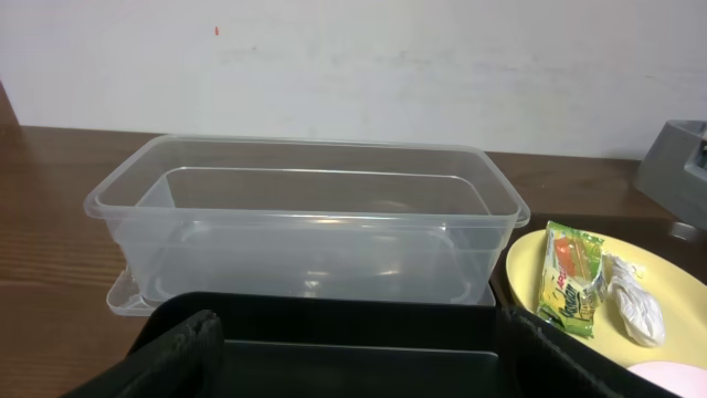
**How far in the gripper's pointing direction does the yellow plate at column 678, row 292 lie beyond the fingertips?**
191 millimeters more.

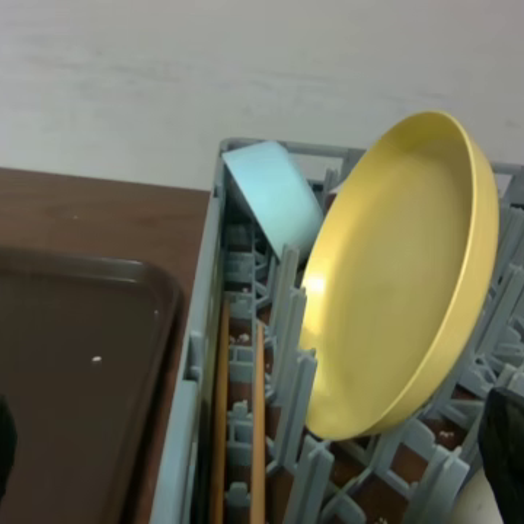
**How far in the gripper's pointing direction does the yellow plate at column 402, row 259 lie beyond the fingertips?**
184 millimeters more.

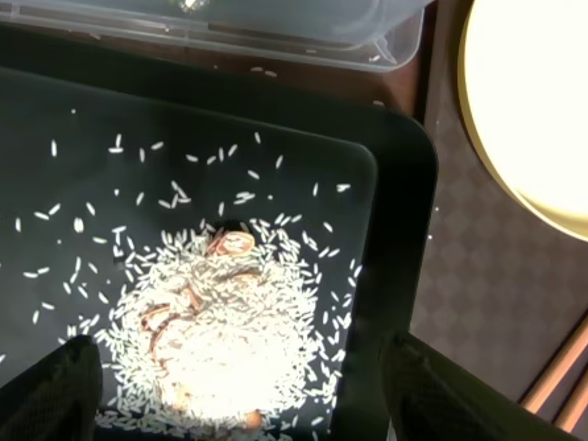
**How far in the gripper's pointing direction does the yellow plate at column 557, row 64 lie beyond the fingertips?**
180 millimeters more.

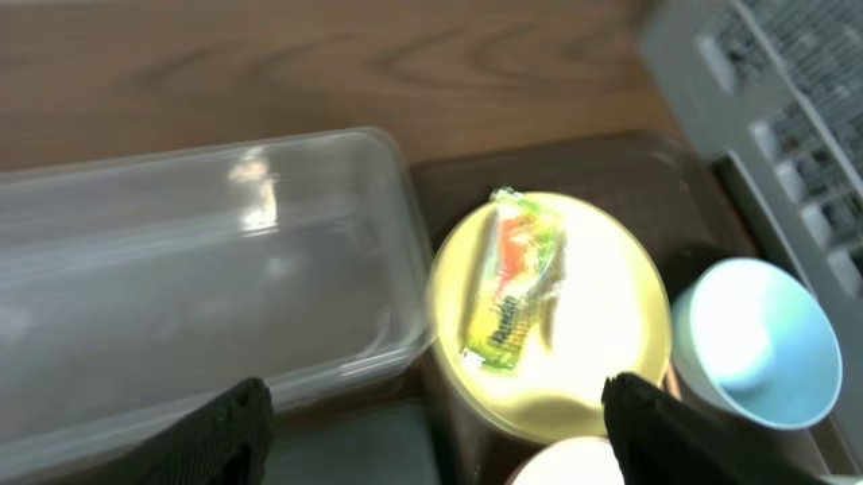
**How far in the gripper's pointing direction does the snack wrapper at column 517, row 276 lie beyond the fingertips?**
217 millimeters more.

